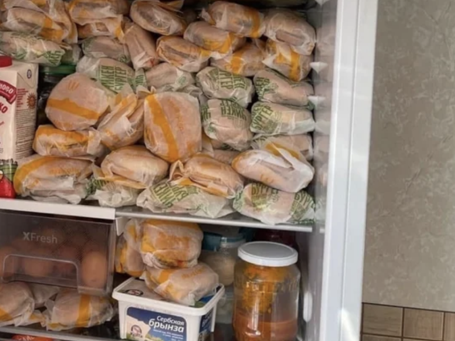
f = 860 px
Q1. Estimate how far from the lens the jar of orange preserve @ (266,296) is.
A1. roughly 4.2 feet

